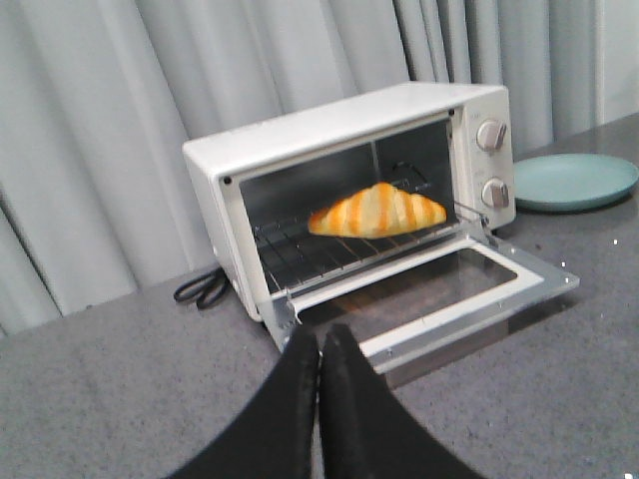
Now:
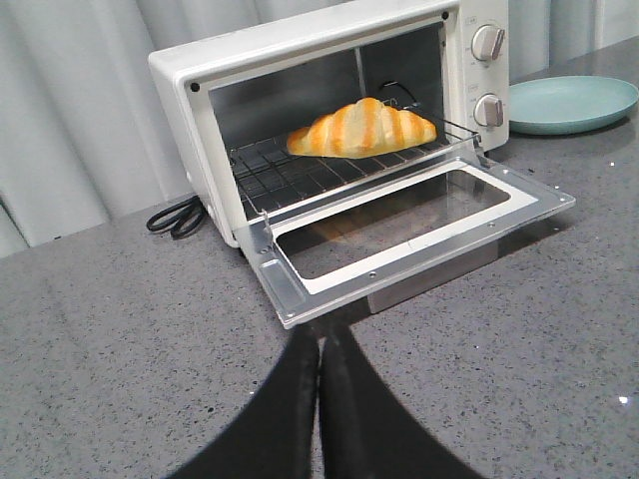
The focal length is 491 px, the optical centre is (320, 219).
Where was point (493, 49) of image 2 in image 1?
[497, 140]
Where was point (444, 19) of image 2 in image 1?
[451, 115]
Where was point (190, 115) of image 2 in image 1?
[222, 203]
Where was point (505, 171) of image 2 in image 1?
[513, 250]
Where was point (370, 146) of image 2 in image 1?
[385, 228]
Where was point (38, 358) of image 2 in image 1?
[72, 428]
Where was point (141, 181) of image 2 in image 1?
[169, 253]
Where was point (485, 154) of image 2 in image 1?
[493, 232]
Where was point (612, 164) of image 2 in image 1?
[615, 241]
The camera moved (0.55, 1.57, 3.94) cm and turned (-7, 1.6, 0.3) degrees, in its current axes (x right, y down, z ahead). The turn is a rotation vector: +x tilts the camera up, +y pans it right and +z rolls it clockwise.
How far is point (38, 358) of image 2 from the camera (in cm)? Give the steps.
Match in image 1: (72, 428)
Lens distortion: small
With the camera's turn undone = (72, 428) rotated by (7, -1.6, -0.3) degrees = (67, 364)
Shift in x = 67 − 38 = 29 px
Pixels from centre = 67 − 320 = -253 px
Depth = (focal length × move right − pixels from centre × move ahead) ÷ shift = (491 × 0.55 − (-253) × 3.94) ÷ 29 = (270.05 − (-996.82)) ÷ 29 = 1266.87 ÷ 29 = 43.7 cm
